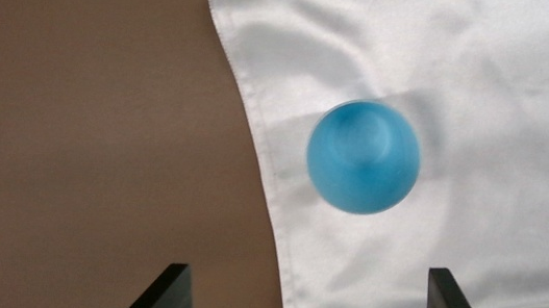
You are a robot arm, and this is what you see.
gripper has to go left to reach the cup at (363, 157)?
No.
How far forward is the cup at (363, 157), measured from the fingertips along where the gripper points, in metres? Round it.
0.10
